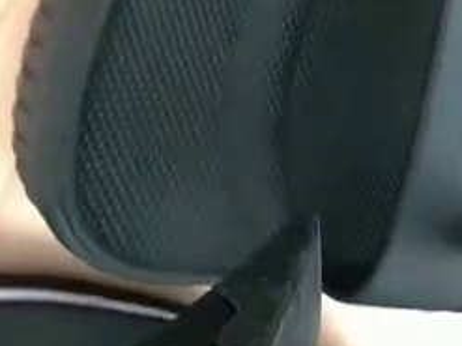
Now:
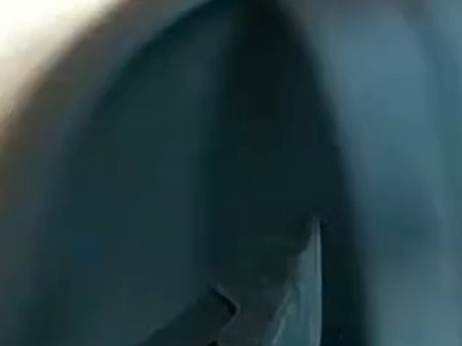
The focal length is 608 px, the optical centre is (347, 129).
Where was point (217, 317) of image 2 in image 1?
on the gripper
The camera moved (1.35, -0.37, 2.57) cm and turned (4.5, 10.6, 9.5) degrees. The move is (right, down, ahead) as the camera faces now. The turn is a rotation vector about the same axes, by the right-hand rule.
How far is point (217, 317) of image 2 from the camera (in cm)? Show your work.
Same point in image 1: it moves with the camera, so can't triangulate
Depth by eye ~ 6.7 cm
